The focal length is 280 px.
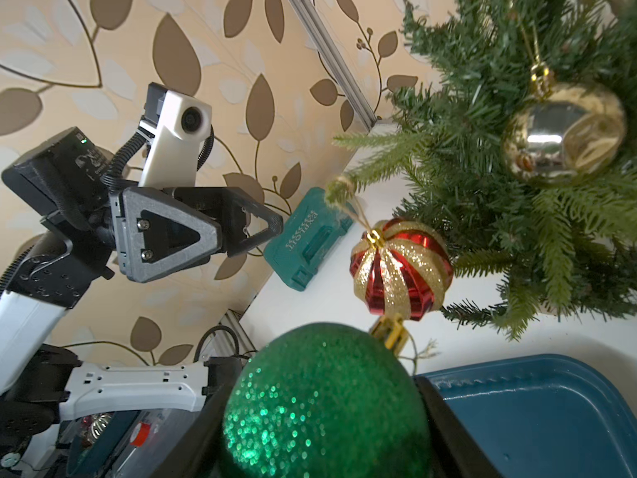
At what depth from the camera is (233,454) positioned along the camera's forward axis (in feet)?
0.237

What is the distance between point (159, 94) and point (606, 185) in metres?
0.331

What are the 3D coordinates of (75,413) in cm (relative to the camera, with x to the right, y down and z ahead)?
(-35.8, 23.9, 41.2)

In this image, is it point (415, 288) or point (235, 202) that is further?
point (235, 202)

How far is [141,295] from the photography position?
0.734 metres

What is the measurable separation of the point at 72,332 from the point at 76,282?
537mm

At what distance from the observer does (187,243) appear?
23.3cm

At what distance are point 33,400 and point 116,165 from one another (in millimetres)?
356

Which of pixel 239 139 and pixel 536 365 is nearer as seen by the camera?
pixel 536 365

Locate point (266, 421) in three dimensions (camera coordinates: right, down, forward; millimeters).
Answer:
(-13, 45, 73)

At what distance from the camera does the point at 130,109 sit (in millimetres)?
611

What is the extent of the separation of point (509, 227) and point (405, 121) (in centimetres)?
11.3

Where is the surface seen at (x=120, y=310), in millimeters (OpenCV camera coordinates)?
(-509, 171, 717)

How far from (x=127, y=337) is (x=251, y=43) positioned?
784mm

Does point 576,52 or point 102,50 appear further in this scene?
point 102,50

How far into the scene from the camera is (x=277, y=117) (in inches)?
31.20

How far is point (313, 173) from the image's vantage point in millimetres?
910

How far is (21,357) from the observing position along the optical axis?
31.3cm

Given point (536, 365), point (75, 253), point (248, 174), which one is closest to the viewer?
point (75, 253)

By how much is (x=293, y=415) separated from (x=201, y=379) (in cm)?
51.2

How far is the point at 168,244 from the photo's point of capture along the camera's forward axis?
23.1 centimetres

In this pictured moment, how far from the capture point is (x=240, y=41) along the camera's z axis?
688 millimetres

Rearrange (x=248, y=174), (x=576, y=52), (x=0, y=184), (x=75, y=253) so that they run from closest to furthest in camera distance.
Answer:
1. (x=576, y=52)
2. (x=75, y=253)
3. (x=0, y=184)
4. (x=248, y=174)
